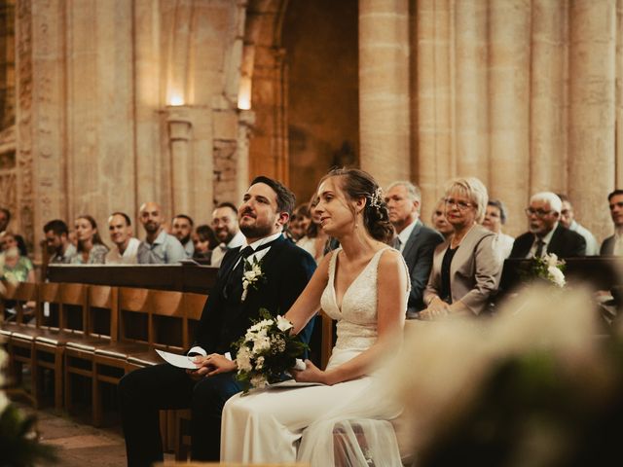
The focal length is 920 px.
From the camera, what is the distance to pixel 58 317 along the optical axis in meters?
8.20

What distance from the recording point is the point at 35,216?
44.3 ft

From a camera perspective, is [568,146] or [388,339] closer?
[388,339]

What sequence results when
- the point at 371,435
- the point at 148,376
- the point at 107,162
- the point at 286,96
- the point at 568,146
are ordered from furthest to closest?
1. the point at 286,96
2. the point at 107,162
3. the point at 568,146
4. the point at 148,376
5. the point at 371,435

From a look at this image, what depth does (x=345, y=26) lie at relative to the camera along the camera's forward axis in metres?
19.6

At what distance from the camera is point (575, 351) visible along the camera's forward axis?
0.84 metres

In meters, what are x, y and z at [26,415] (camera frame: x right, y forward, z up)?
(-0.52, 1.70, -0.34)

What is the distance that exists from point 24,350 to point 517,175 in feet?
17.5

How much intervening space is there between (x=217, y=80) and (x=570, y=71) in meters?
5.77

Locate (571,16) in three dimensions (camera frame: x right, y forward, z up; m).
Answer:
(2.76, 9.73, 2.30)

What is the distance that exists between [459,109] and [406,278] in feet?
21.9

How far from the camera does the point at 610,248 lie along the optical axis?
7230mm

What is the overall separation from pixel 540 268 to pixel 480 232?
0.41m

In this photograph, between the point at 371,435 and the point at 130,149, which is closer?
the point at 371,435

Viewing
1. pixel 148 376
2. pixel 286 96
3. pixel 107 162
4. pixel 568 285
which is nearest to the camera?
pixel 148 376

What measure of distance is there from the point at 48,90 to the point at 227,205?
648 cm

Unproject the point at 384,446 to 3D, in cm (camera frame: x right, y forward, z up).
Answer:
(26, 331, -77)

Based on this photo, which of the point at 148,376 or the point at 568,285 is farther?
the point at 568,285

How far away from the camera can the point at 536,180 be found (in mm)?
9789

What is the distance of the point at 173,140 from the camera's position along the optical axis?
43.6 ft

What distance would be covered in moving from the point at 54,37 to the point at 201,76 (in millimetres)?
2253

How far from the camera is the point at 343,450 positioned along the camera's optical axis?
325 centimetres

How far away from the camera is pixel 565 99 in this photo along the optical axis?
9.87 meters
